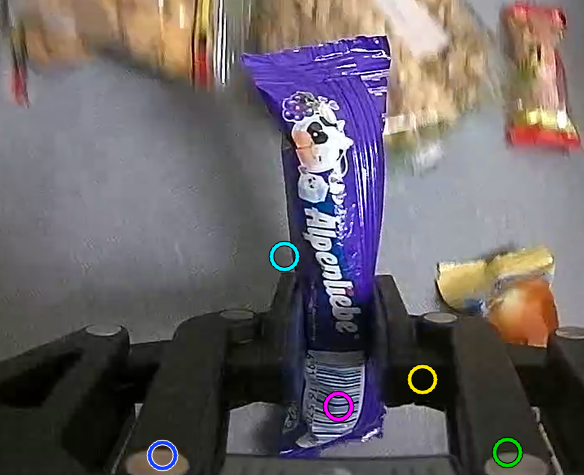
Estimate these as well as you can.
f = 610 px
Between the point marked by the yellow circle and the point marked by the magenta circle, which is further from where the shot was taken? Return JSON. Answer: {"estimate": "point marked by the magenta circle"}
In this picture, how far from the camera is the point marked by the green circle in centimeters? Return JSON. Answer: {"estimate_cm": 6.6}
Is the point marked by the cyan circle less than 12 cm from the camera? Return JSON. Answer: {"estimate": false}
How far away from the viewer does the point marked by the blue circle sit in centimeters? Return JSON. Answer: {"estimate_cm": 6.7}
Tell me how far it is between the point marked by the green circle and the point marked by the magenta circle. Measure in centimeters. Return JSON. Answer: {"estimate_cm": 7.3}
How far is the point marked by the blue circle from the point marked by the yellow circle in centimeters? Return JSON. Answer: {"estimate_cm": 4.8}
